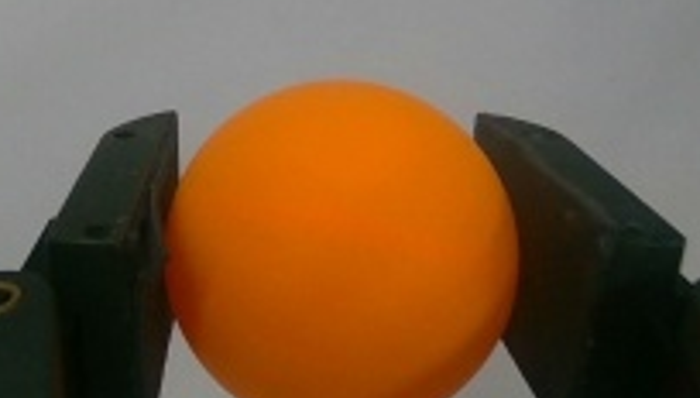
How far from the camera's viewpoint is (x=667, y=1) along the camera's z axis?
0.262m

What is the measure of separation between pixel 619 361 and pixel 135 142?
0.063 meters

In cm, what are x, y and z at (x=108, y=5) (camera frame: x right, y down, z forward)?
(-7.6, -6.1, 22.4)

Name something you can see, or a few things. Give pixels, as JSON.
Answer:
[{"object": "orange ball", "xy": [341, 252]}]

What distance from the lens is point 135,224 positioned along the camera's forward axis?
78mm

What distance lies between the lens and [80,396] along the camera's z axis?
0.253 ft

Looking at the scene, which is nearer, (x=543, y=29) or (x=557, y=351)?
(x=557, y=351)

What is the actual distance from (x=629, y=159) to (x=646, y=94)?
0.027m

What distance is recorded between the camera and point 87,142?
0.654 ft

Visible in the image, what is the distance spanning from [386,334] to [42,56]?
0.171 m

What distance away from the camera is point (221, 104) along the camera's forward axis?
0.699 ft

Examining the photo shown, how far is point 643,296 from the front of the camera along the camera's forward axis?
3.14 inches

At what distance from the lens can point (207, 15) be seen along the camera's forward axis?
8.99 inches

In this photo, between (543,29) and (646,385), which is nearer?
(646,385)

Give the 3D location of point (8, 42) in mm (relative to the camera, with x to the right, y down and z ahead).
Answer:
(-103, -47, 211)

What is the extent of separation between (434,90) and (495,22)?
3.7cm

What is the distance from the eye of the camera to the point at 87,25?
21.9cm

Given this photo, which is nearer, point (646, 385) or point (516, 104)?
point (646, 385)
